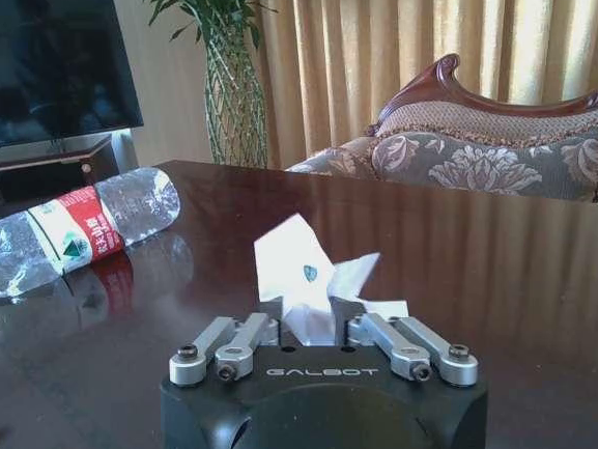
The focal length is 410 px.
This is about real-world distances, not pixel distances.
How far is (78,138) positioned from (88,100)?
0.268m

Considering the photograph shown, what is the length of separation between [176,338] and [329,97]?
7.546ft

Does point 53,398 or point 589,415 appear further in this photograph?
point 53,398

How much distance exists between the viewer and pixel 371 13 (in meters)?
2.099

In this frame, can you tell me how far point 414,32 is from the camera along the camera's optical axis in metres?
2.015

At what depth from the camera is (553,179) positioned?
115.6 cm

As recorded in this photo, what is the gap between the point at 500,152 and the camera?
4.103 feet

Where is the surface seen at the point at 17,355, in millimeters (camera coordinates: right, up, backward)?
(-176, -82, -248)

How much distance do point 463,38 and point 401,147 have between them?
34.98 inches

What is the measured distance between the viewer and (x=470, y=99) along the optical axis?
1.472 metres

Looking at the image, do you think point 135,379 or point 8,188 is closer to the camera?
point 135,379

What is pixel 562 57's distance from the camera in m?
1.697

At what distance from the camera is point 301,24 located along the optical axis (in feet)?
7.621

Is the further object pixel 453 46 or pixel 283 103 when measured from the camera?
pixel 283 103

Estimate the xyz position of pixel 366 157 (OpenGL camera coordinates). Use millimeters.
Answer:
(248, 249, -1495)

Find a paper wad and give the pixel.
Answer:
(309, 277)

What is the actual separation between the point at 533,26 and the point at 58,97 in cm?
221.9

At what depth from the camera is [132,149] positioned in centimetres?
246.7
